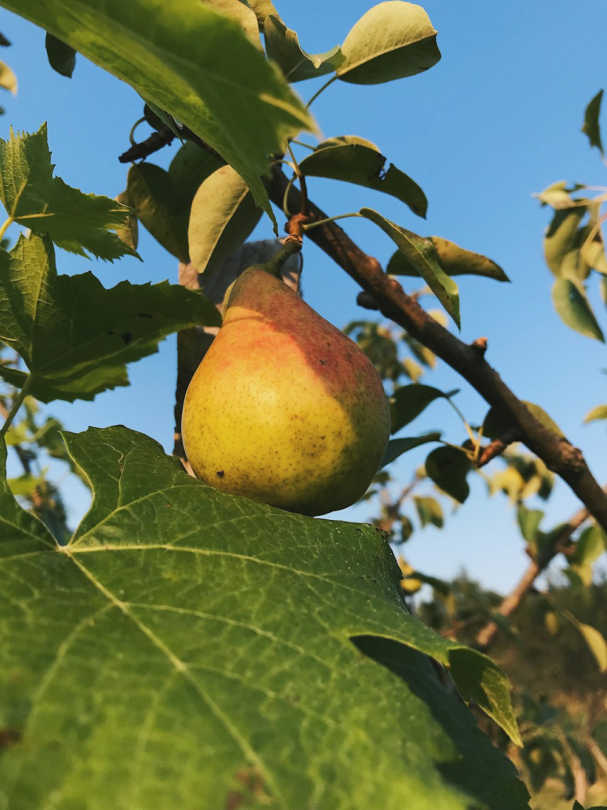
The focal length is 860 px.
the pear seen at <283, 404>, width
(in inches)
Around 2.6 in
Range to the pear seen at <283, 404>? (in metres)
Around 0.267 m
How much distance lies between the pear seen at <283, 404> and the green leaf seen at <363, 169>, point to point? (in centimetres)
Around 13.9 cm
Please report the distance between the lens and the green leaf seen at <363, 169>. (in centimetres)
Around 36.1 cm
